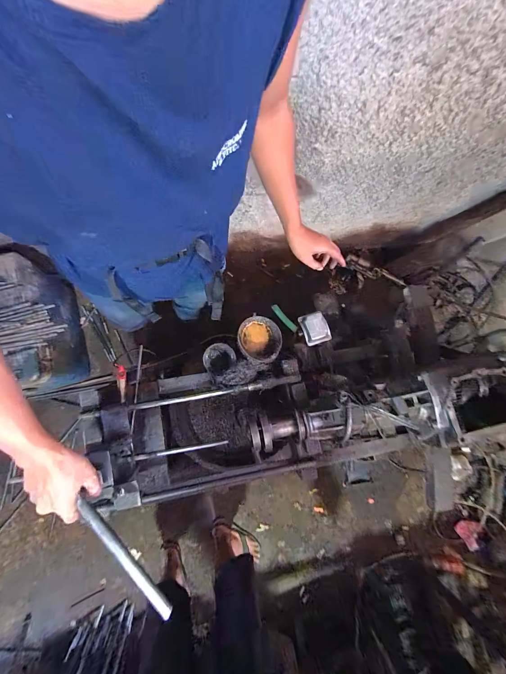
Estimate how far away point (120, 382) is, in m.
0.691
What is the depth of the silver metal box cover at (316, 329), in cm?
76.9
